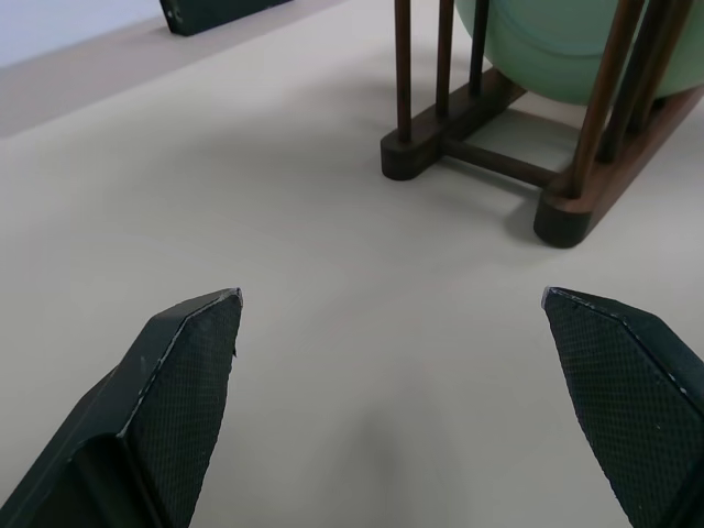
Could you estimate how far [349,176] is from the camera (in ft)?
0.817

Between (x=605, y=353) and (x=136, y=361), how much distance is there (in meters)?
0.080

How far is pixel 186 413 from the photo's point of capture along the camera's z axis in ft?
0.231

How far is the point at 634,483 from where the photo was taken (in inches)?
2.76

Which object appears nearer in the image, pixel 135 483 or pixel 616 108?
pixel 135 483

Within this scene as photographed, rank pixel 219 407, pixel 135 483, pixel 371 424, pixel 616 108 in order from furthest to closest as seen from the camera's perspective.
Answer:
pixel 616 108 > pixel 371 424 > pixel 219 407 > pixel 135 483

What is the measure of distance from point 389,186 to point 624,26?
12.4cm

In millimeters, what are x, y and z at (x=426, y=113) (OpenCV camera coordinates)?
(44, -90, 257)

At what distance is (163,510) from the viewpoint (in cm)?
6.3

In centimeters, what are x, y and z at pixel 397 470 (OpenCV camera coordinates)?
(1.4, 6.1, 12.7)

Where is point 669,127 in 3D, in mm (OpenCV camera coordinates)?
(174, -76, 233)

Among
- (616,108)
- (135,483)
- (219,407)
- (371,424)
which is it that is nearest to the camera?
(135,483)

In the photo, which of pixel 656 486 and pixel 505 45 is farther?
pixel 505 45

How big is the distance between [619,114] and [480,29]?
0.095 metres

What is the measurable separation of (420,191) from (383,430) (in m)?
0.137

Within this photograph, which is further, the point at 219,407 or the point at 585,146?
the point at 585,146

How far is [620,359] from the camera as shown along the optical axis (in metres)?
0.074

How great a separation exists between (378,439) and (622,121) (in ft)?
0.567

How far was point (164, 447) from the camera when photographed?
0.063 meters

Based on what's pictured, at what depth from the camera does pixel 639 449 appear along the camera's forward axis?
0.069 metres

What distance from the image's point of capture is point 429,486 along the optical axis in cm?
12.3

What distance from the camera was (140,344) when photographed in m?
0.069
